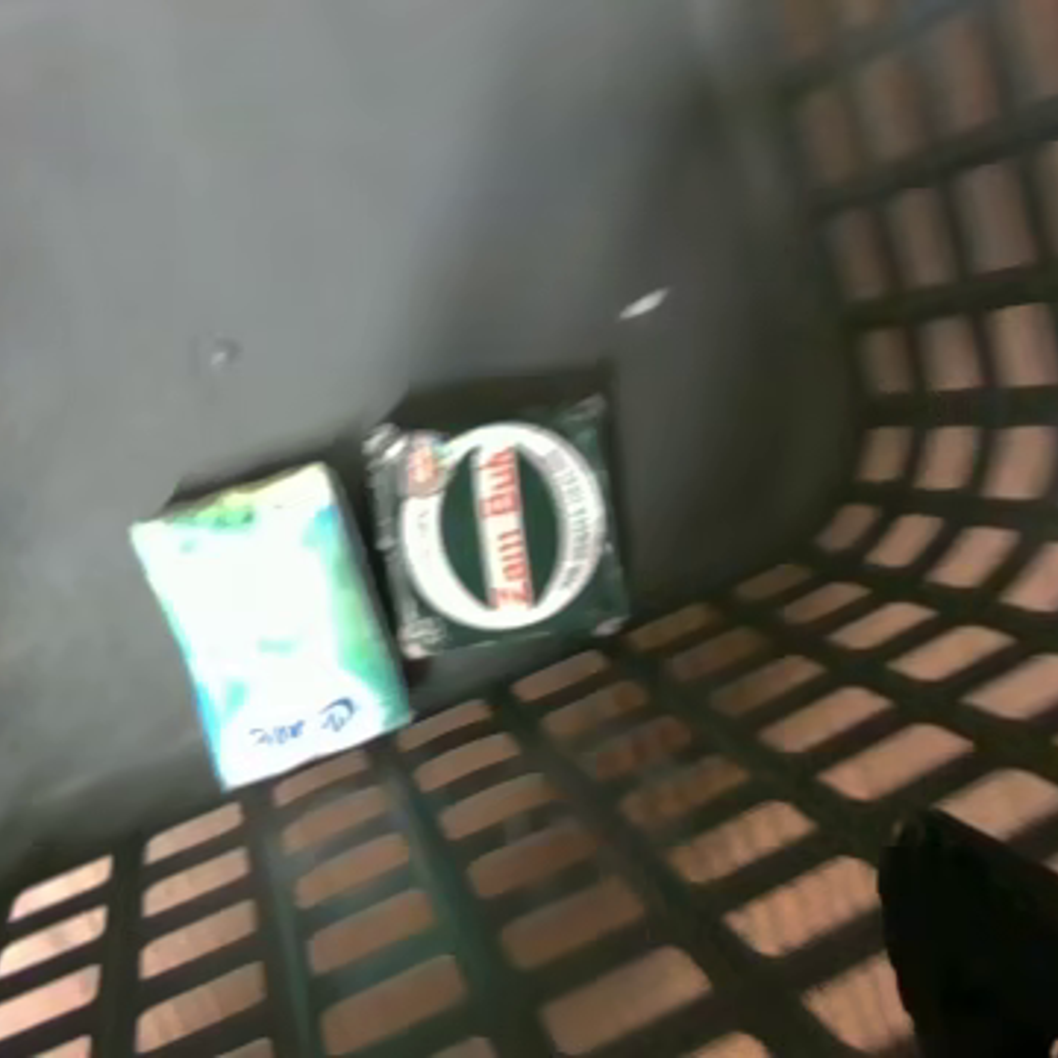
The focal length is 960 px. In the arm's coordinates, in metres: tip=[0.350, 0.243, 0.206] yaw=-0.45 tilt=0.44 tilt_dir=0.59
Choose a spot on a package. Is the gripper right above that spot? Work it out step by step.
Package: at (254, 568)
Where the gripper would land: (271, 616)
Gap right in the picture ≈ -0.004 m
Gap up in the picture ≈ 0.011 m
Picture right, in the arm's axes = (cos(yaw), sin(yaw)) = (cos(-0.45), sin(-0.45)) = (0.900, -0.435)
Picture up, in the arm's axes = (-sin(yaw), cos(yaw)) = (0.435, 0.900)
Move = gap right · picture right + gap up · picture up = -0.004 · (0.900, -0.435) + 0.011 · (0.435, 0.900) = (0.001, 0.012) m
Goal = tip + move = (0.350, 0.243) + (0.001, 0.012) = (0.351, 0.255) m
Length of the move = √(0.001² + 0.012²) = 0.012 m
Lined up (within 0.02 m)? 0.012 < 0.02, so yes
